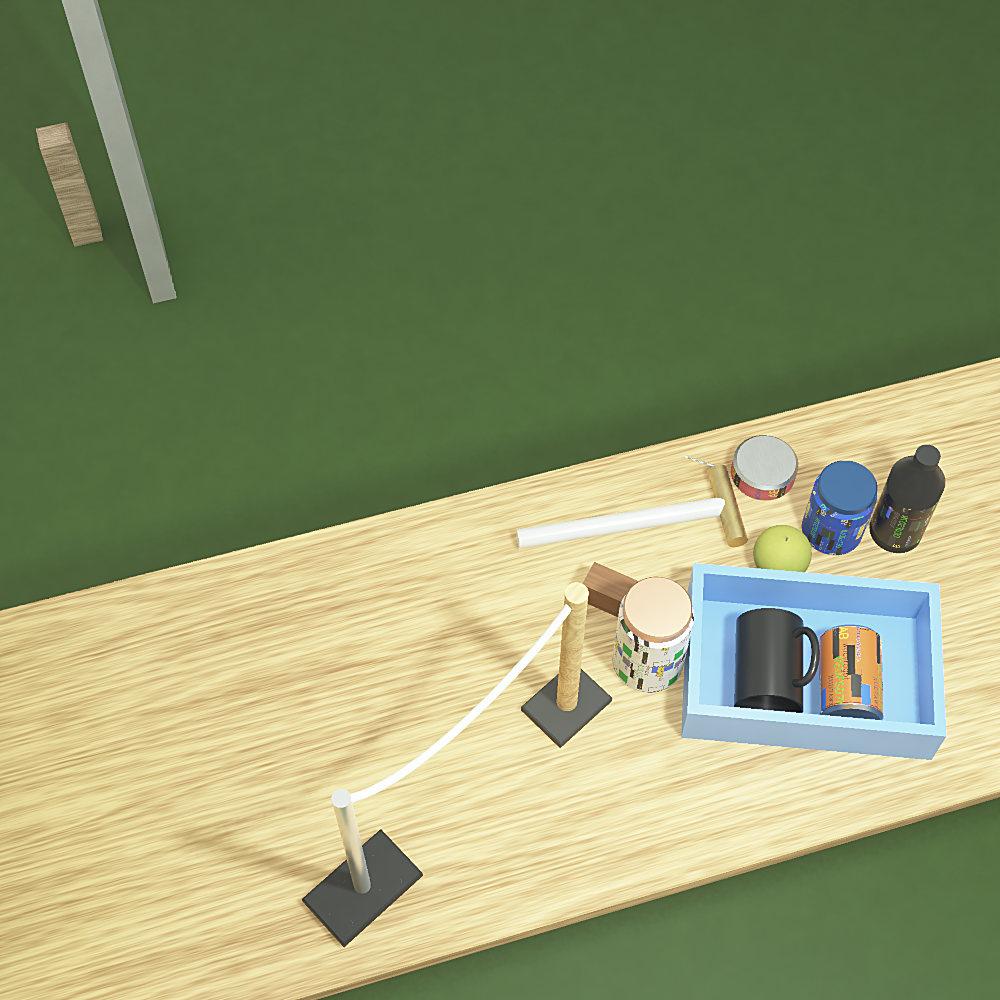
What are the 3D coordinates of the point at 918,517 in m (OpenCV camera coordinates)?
(0.518, 0.022, 2.001)

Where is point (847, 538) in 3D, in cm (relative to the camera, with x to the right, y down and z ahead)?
(43.8, 4.8, 203.6)

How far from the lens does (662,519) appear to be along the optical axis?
2082mm

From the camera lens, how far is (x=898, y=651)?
6.586 feet

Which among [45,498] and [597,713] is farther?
[45,498]

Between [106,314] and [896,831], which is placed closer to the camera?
[896,831]

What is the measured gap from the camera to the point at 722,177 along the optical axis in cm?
348.4

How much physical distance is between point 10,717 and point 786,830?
37.07 inches

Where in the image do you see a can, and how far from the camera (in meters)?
[851, 673], 1.912 meters

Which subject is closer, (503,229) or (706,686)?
(706,686)

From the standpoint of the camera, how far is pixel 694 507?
2.086 meters

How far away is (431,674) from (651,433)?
1266 millimetres

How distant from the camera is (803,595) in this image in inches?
78.99

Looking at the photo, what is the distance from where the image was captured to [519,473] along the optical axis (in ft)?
10.188

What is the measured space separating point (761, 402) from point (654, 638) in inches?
56.00

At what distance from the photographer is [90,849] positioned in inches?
74.09

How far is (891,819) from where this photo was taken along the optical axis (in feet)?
6.236

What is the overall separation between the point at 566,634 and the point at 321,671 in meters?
0.372

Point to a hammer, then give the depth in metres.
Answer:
(650,518), 2.080 metres
